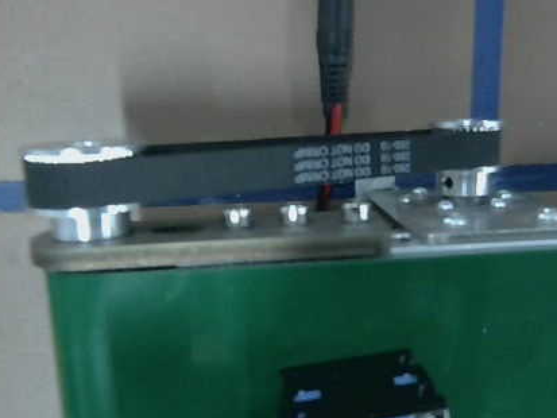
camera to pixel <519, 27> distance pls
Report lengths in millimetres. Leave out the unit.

207

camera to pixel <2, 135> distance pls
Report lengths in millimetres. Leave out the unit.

202

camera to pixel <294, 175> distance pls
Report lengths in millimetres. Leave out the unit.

151

